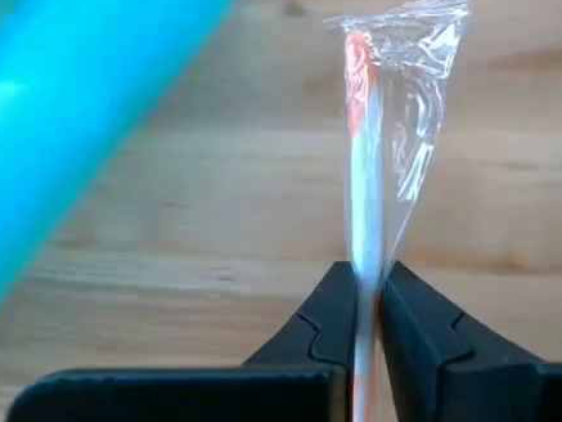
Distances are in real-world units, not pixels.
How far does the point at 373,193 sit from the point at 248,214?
2.39 inches

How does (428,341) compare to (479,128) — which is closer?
(428,341)

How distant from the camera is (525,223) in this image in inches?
5.02

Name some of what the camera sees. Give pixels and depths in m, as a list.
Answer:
- whitish handle [360,251]: 0.108 m
- orange-accented toothbrush [360,166]: 0.107 m

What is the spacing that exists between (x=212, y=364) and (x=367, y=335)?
99 millimetres

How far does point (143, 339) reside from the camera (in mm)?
174

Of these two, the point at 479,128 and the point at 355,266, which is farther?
the point at 479,128

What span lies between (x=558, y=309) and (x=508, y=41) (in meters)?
0.09

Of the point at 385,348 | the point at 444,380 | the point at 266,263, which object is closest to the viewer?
the point at 444,380

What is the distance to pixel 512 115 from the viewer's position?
0.412 ft

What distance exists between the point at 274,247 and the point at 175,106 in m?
0.07

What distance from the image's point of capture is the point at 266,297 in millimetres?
157

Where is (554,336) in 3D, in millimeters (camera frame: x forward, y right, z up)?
(129, 91, -42)

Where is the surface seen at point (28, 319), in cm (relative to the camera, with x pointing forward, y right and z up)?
(19.0, -10.5, -4.6)

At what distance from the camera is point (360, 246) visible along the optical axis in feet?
0.36

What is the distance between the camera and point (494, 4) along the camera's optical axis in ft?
0.41

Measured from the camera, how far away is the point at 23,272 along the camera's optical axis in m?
0.19

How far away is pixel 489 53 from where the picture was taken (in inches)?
4.99
